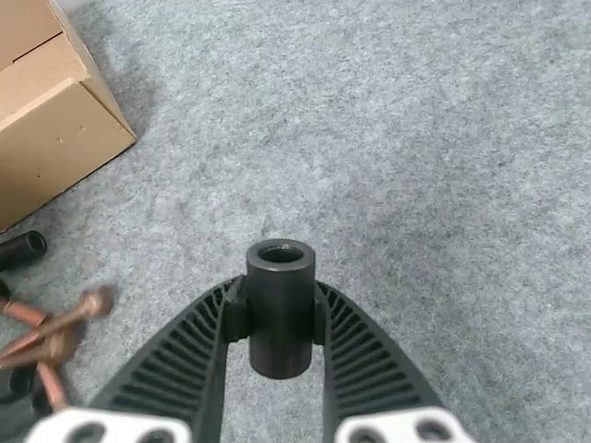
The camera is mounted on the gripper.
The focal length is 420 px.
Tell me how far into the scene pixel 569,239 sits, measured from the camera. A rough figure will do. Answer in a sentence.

The estimated depth of pixel 569,239 from the camera is 22 centimetres.

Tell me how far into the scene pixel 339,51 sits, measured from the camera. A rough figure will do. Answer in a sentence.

The estimated depth of pixel 339,51 from the camera is 32 centimetres.

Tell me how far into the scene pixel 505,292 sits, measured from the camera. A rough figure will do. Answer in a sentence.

The estimated depth of pixel 505,292 from the camera is 22 centimetres.

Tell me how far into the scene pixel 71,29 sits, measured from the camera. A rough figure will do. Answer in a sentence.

The estimated depth of pixel 71,29 from the camera is 38 centimetres.

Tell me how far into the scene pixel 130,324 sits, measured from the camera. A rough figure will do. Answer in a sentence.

The estimated depth of pixel 130,324 from the camera is 26 centimetres.

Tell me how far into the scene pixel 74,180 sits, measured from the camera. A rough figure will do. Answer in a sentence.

The estimated depth of pixel 74,180 from the camera is 31 centimetres.

